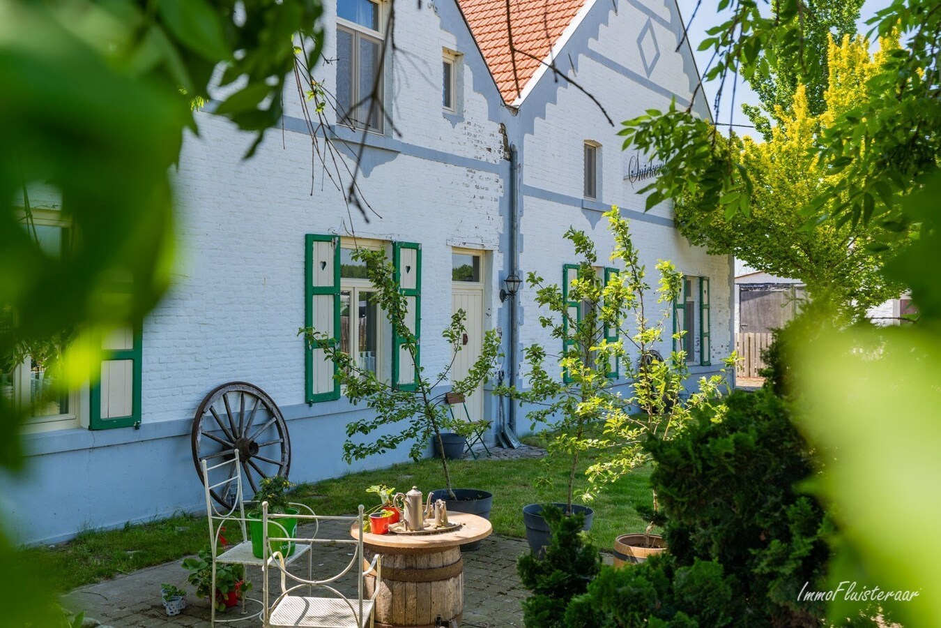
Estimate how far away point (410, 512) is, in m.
5.398
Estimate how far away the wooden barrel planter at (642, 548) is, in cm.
568.0
